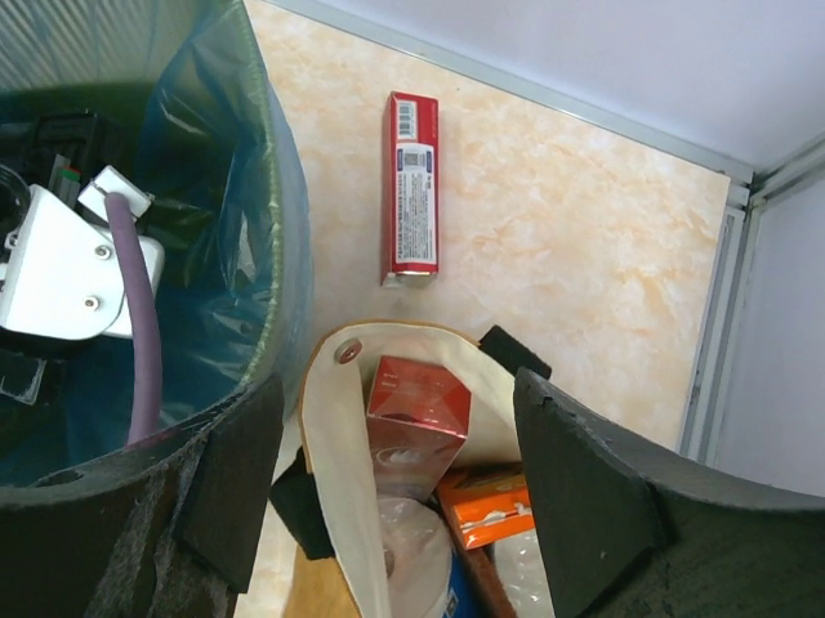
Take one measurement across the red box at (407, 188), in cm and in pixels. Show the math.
True size ≈ 4.9 cm
Edges: (384, 188), (437, 188)
Size in pixels = 437 − 384 = 53 px
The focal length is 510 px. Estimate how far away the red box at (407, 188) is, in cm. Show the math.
Depth = focal length × true size ÷ size in pixels = 510 × 4.9 ÷ 53 = 47.2 cm
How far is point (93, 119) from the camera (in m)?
0.236
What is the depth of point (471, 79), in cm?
55.2
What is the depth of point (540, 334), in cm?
49.1
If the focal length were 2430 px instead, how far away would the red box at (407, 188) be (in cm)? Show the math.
Depth = focal length × true size ÷ size in pixels = 2430 × 4.9 ÷ 53 = 224.7 cm
